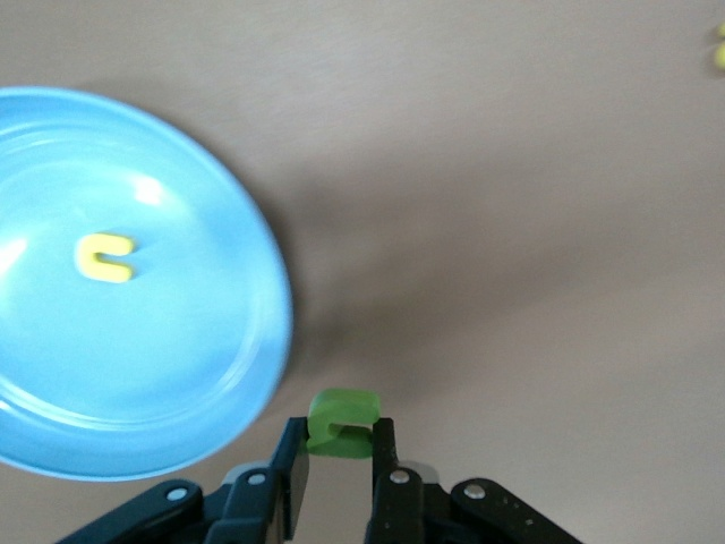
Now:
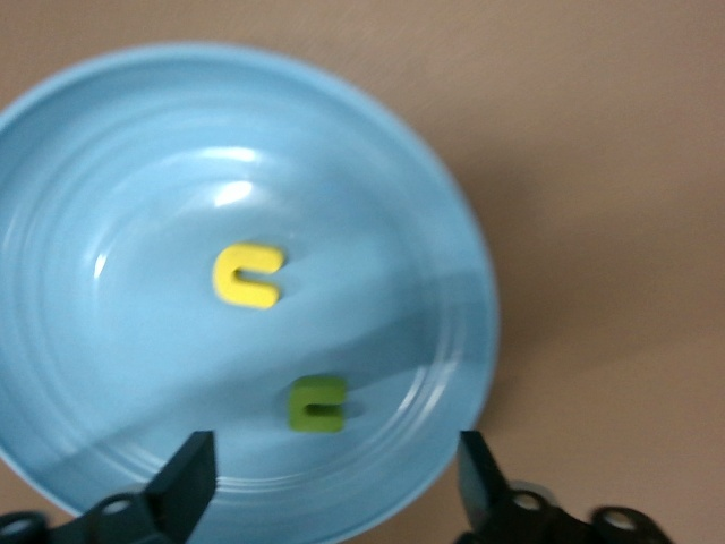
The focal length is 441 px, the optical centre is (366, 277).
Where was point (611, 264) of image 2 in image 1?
[392, 253]
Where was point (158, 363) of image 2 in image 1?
[38, 326]
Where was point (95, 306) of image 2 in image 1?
out of view
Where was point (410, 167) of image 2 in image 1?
[213, 179]
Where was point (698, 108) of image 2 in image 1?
[443, 136]
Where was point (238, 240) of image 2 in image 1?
[96, 231]
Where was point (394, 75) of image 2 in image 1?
[209, 109]
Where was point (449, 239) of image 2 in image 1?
[248, 232]
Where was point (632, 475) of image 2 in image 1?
[431, 420]
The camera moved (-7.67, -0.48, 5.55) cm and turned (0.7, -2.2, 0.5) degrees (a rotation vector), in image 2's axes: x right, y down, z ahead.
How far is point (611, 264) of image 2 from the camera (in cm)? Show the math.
Same point in image 1: (392, 253)
Lens distortion: small
With the camera's turn undone = (392, 253) rotated by (-0.7, 2.2, -0.5) degrees = (409, 258)
Parallax in x = 409 - 611 = -202 px
Pixels from centre = 409 - 366 = 43 px
Depth = (focal length · move right - pixels from centre · move ahead) / parallax = (441 · (-7.67) - 43 · 5.55) / (-202) = (-3382.47 - 238.65) / (-202) = -3621.12 / (-202) = 17.9 cm
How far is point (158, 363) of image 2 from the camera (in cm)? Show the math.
Same point in image 1: (38, 326)
Lens distortion: small
With the camera's turn undone = (38, 326) rotated by (-0.7, 2.2, -0.5) degrees = (64, 333)
Parallax in x = 64 - 158 = -94 px
Pixels from centre = 64 - 366 = -302 px
Depth = (focal length · move right - pixels from centre · move ahead) / parallax = (441 · (-7.67) - (-302) · 5.55) / (-94) = (-3382.47 - (-1676.1)) / (-94) = -1706.37 / (-94) = 18.2 cm
